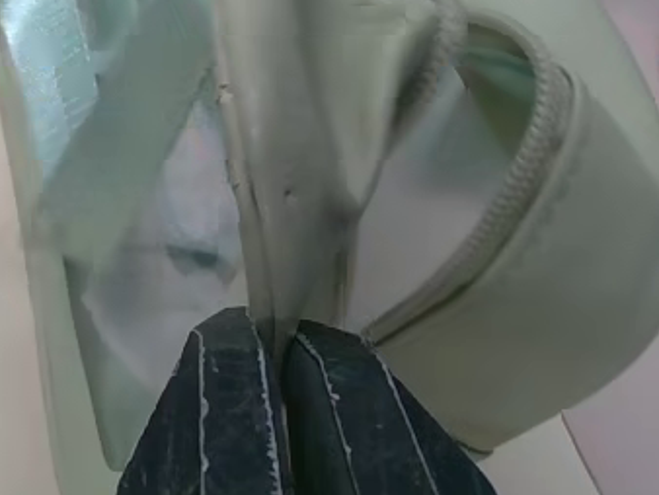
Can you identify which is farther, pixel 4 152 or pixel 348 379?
pixel 4 152

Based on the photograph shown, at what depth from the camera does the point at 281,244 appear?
91 millimetres

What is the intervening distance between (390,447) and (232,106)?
0.142 ft

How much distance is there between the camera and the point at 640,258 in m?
0.12

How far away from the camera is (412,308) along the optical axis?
0.11 meters

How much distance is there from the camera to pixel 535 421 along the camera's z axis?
14.0cm

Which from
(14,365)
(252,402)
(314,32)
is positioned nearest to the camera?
(252,402)

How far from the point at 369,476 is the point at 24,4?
0.23 m

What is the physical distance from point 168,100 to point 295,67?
0.103 feet

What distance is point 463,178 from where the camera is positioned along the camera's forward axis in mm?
109

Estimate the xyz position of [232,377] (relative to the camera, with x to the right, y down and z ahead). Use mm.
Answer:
(-9, 13, 75)

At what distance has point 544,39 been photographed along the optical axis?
116 millimetres

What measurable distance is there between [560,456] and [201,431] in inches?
9.76

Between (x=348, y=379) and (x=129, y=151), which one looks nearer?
(x=348, y=379)

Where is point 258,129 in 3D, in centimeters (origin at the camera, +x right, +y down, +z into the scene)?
(-0.8, -1.4, 8.9)

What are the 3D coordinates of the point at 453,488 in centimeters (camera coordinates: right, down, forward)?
(1.0, 2.0, 6.7)

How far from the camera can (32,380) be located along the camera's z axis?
22.2 centimetres

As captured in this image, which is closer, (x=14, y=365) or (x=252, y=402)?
(x=252, y=402)

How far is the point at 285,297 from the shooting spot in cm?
9.2

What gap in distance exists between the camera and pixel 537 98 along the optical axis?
10.4 cm

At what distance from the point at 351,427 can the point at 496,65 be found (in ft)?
0.20

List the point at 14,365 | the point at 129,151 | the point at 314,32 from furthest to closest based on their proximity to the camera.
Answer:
the point at 14,365
the point at 129,151
the point at 314,32
